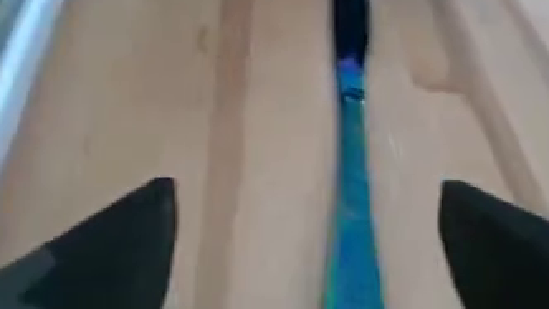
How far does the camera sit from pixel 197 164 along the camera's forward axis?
178mm

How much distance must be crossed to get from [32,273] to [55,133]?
0.115 m

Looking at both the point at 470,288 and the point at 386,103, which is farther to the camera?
the point at 386,103

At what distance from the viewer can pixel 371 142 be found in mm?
202

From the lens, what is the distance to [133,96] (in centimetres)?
19.0

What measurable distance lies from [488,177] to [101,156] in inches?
5.51

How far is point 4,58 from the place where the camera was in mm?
180

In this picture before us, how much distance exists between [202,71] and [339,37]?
0.068 metres

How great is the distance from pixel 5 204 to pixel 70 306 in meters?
0.106

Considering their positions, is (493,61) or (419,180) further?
(493,61)

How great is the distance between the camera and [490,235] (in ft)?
0.293

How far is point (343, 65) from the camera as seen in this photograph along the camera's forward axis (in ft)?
0.740

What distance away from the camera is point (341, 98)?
8.43 inches

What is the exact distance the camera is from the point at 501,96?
24.0cm

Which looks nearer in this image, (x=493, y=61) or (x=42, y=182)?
(x=42, y=182)

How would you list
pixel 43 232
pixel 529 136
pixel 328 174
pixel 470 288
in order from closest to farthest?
pixel 470 288
pixel 43 232
pixel 328 174
pixel 529 136

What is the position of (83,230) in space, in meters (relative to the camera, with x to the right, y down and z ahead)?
(-0.029, 0.011, 0.081)

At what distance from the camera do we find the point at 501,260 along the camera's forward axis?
0.086m

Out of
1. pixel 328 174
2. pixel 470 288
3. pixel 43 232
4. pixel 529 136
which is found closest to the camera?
pixel 470 288

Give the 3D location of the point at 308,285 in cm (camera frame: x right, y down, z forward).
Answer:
(1.0, 3.8, 16.0)

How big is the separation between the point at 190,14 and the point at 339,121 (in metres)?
0.080

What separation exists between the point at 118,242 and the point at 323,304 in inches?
3.67

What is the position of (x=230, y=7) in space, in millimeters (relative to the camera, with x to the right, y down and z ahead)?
(-20, -66, 237)
